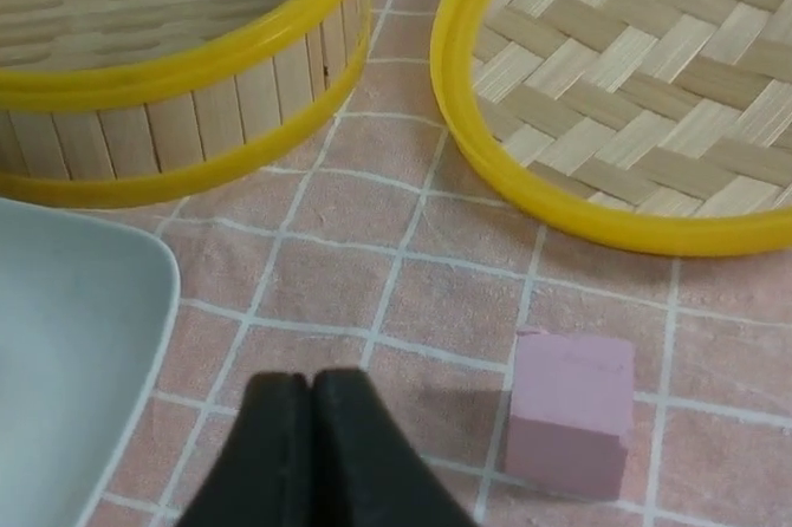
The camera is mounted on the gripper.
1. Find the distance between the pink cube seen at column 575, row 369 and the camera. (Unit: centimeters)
Its depth is about 32.0 centimeters.
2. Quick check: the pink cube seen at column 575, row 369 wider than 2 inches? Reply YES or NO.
NO
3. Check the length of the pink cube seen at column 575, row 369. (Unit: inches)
1.9 inches or so.
